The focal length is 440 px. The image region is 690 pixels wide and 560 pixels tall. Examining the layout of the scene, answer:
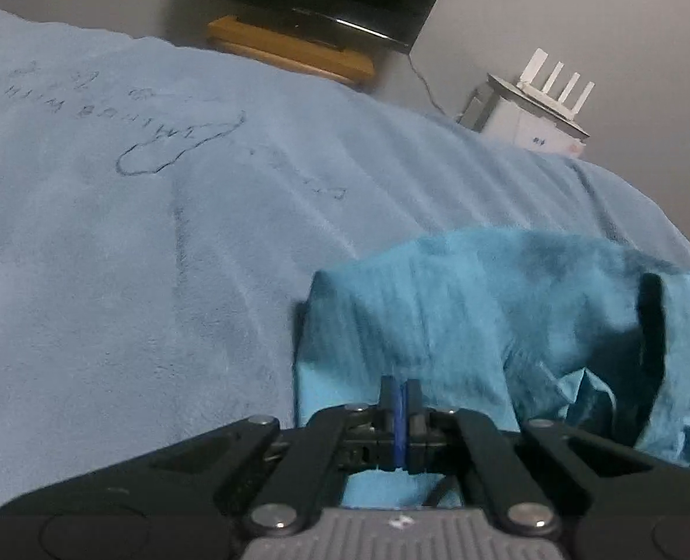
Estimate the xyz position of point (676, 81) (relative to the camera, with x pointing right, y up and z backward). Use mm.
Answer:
(1693, 1064, -1609)

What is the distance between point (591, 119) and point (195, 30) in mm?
1903

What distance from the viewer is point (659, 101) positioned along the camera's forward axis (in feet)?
5.574

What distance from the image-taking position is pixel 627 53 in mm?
1579

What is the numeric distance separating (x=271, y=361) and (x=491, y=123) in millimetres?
1617

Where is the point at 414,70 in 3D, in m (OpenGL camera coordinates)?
(0.288, 0.924, -1.750)

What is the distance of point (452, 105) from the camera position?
1857 millimetres

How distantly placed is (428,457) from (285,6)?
1.735 m

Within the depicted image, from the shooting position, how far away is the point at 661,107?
1.716 meters

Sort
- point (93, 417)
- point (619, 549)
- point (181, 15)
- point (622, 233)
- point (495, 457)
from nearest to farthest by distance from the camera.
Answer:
1. point (619, 549)
2. point (495, 457)
3. point (93, 417)
4. point (622, 233)
5. point (181, 15)

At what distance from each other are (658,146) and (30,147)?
8.563ft

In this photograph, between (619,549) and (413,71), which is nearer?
(619,549)

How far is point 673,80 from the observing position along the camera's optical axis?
1.606 m

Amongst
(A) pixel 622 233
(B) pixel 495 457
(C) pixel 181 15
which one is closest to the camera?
(B) pixel 495 457

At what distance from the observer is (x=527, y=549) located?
5.0 cm

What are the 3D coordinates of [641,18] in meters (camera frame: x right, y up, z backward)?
(1.372, 1.279, -1.443)

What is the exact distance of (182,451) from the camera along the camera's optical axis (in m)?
0.084

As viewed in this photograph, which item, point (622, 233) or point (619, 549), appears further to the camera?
point (622, 233)

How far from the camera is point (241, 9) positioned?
146.9cm

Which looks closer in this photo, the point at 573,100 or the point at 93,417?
the point at 93,417

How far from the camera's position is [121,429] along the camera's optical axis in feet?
0.581

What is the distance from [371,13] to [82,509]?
1750 mm

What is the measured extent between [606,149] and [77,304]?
2.400 meters
